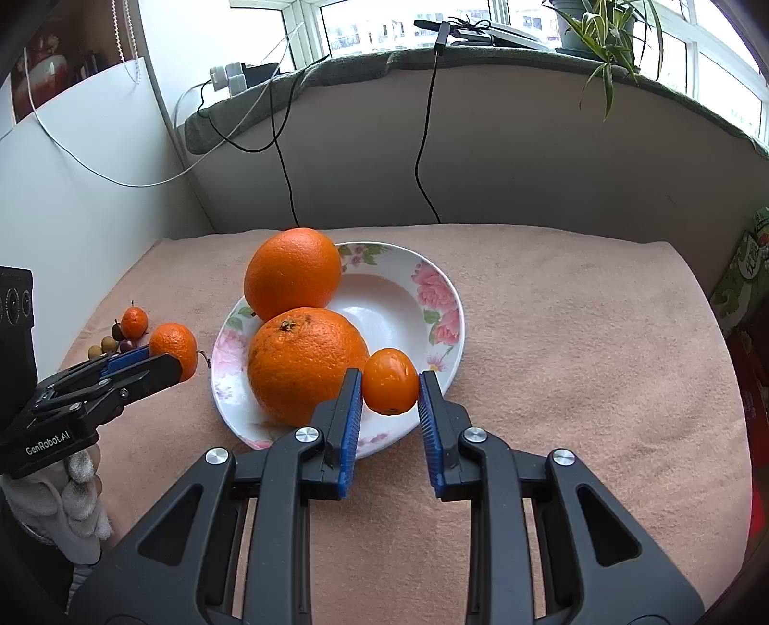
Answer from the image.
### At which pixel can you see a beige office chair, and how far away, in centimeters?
I can't answer that: there isn't a beige office chair in the photo.

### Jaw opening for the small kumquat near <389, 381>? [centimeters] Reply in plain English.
For the small kumquat near <389, 381>, the width is 2.2 cm.

